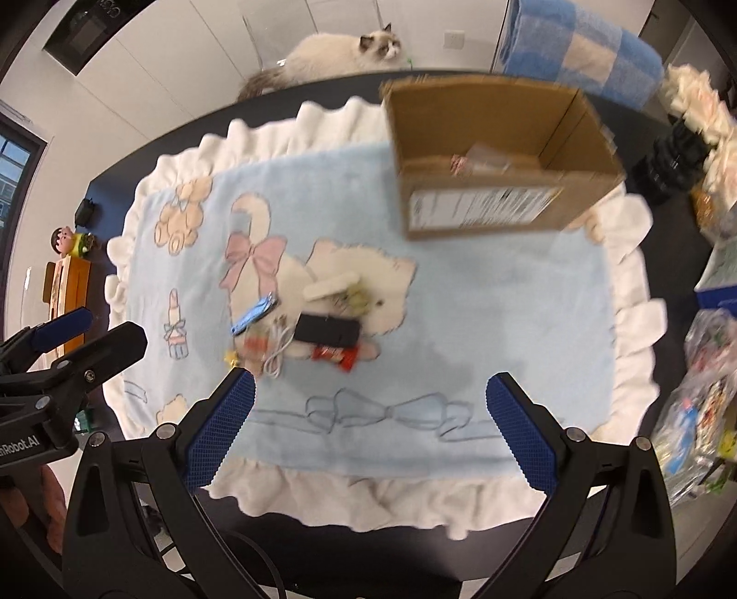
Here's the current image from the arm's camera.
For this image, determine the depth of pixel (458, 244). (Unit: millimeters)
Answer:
294 millimeters
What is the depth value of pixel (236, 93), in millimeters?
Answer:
1089 millimeters
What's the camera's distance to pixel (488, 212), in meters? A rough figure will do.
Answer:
0.23 meters
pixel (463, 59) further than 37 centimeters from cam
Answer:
yes
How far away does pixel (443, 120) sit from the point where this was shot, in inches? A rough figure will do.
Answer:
9 inches
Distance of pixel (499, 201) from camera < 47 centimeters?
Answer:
yes
